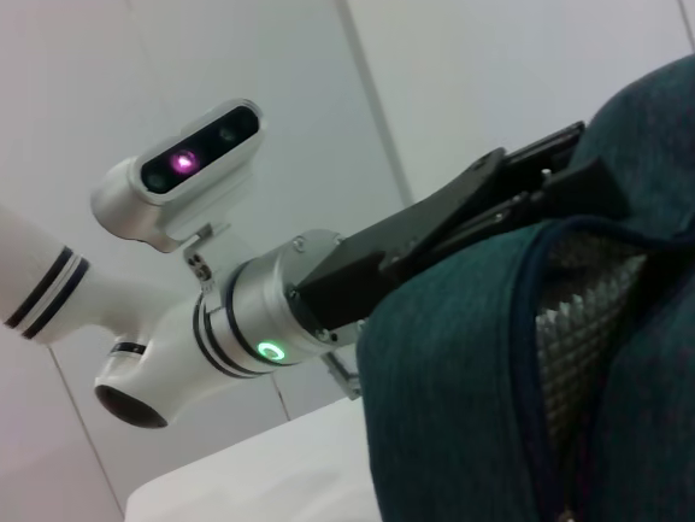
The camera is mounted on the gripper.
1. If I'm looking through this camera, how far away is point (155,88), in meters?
1.114 meters from the camera.
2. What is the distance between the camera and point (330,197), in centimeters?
Depth: 118.5 centimeters.
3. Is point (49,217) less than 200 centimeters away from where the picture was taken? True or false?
True
